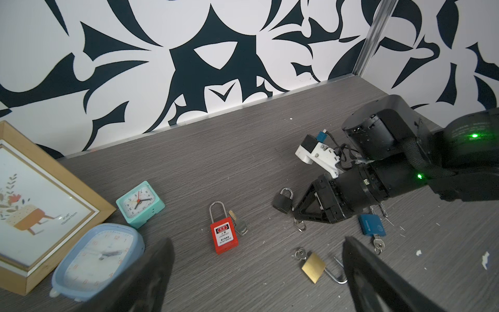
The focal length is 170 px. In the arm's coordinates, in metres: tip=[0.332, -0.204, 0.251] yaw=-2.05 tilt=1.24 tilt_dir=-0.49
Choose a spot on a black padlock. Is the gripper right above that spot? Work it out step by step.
Black padlock: at (282, 202)
Going straight down, the gripper lands at: (253, 302)
Gap right in the picture ≈ 0.061 m
Gap up in the picture ≈ 0.145 m
Picture right, in the arm's axes = (cos(yaw), sin(yaw)) = (cos(-2.05), sin(-2.05)) = (-0.461, -0.887)
Picture up, in the arm's axes = (-sin(yaw), cos(yaw)) = (0.887, -0.461)
Move = gap right · picture right + gap up · picture up = 0.061 · (-0.461, -0.887) + 0.145 · (0.887, -0.461) = (0.100, -0.121) m
New position = tip + move = (0.332, -0.204) + (0.100, -0.121) = (0.432, -0.325) m
Distance to move = √(0.100² + (-0.121)²) = 0.157 m
Lined up (within 0.02 m)? 0.157 ≥ 0.02, so no
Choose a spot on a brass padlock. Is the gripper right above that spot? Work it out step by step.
Brass padlock: at (313, 267)
Going straight down, the gripper lands at: (253, 302)
Gap right in the picture ≈ 0.101 m
Gap up in the picture ≈ 0.040 m
Picture right, in the arm's axes = (cos(yaw), sin(yaw)) = (cos(-2.05), sin(-2.05)) = (-0.461, -0.887)
Picture up, in the arm's axes = (-sin(yaw), cos(yaw)) = (0.887, -0.461)
Move = gap right · picture right + gap up · picture up = 0.101 · (-0.461, -0.887) + 0.040 · (0.887, -0.461) = (-0.011, -0.108) m
New position = tip + move = (0.332, -0.204) + (-0.011, -0.108) = (0.321, -0.312) m
Distance to move = √((-0.011)² + (-0.108)²) = 0.109 m
Lined up (within 0.02 m)? 0.109 ≥ 0.02, so no
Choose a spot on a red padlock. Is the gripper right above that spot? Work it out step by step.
Red padlock: at (224, 234)
Going straight down, the gripper lands at: (253, 302)
Gap right in the picture ≈ -0.051 m
Gap up in the picture ≈ 0.084 m
Picture right, in the arm's axes = (cos(yaw), sin(yaw)) = (cos(-2.05), sin(-2.05)) = (-0.461, -0.887)
Picture up, in the arm's axes = (-sin(yaw), cos(yaw)) = (0.887, -0.461)
Move = gap right · picture right + gap up · picture up = -0.051 · (-0.461, -0.887) + 0.084 · (0.887, -0.461) = (0.098, 0.007) m
New position = tip + move = (0.332, -0.204) + (0.098, 0.007) = (0.430, -0.197) m
Distance to move = √(0.098² + 0.007²) = 0.098 m
Lined up (within 0.02 m)? 0.098 ≥ 0.02, so no
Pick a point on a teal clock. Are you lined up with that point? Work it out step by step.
Teal clock: at (139, 203)
Going straight down, the gripper lands at: (253, 302)
Gap right in the picture ≈ -0.213 m
Gap up in the picture ≈ 0.134 m
Picture right, in the arm's axes = (cos(yaw), sin(yaw)) = (cos(-2.05), sin(-2.05)) = (-0.461, -0.887)
Picture up, in the arm's axes = (-sin(yaw), cos(yaw)) = (0.887, -0.461)
Move = gap right · picture right + gap up · picture up = -0.213 · (-0.461, -0.887) + 0.134 · (0.887, -0.461) = (0.217, 0.127) m
New position = tip + move = (0.332, -0.204) + (0.217, 0.127) = (0.549, -0.077) m
Distance to move = √(0.217² + 0.127²) = 0.251 m
Lined up (within 0.02 m)? 0.251 ≥ 0.02, so no
